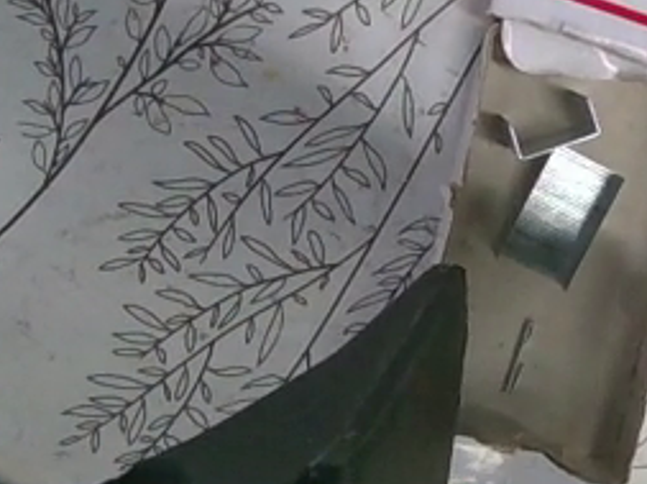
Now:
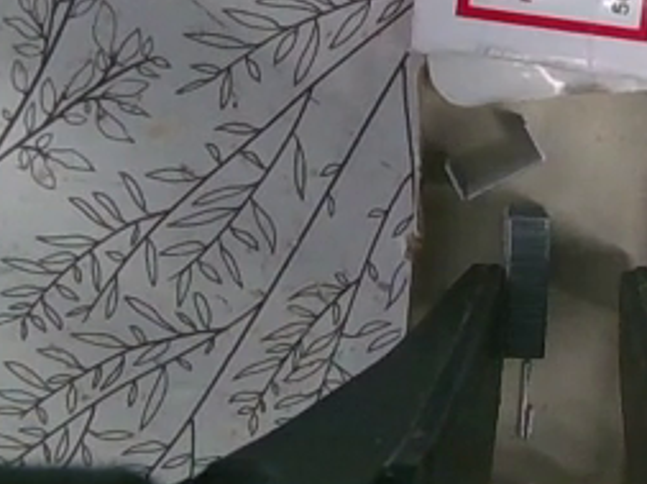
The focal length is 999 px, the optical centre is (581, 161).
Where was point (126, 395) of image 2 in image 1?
[243, 332]
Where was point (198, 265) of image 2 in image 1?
[311, 203]
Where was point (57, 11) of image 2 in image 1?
out of view
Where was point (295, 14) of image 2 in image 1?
out of view
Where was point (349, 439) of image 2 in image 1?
on the gripper
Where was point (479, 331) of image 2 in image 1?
on the gripper
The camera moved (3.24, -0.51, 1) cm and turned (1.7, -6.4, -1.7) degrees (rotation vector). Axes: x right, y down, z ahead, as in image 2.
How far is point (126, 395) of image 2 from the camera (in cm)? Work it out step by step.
Match in image 1: (243, 332)
Lens distortion: small
Without the rotation = (243, 332) rotated by (-1.7, 6.4, 1.7) degrees = (357, 349)
Parallax in x = 357 − 126 = 231 px
Pixels from centre = 357 − 581 = -224 px
Depth = (focal length × move right − pixels from centre × move ahead) ÷ parallax = (999 × 3.24 − (-224) × 1) ÷ 231 = (3236.76 − (-224)) ÷ 231 = 3460.76 ÷ 231 = 15.0 cm
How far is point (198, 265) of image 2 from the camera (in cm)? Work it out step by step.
Match in image 1: (311, 203)
Lens distortion: small
Without the rotation = (311, 203) rotated by (-1.7, 6.4, 1.7) degrees = (426, 225)
Parallax in x = 426 − 198 = 228 px
Pixels from centre = 426 − 581 = -155 px
Depth = (focal length × move right − pixels from centre × move ahead) ÷ parallax = (999 × 3.24 − (-155) × 1) ÷ 228 = (3236.76 − (-155)) ÷ 228 = 3391.76 ÷ 228 = 14.9 cm
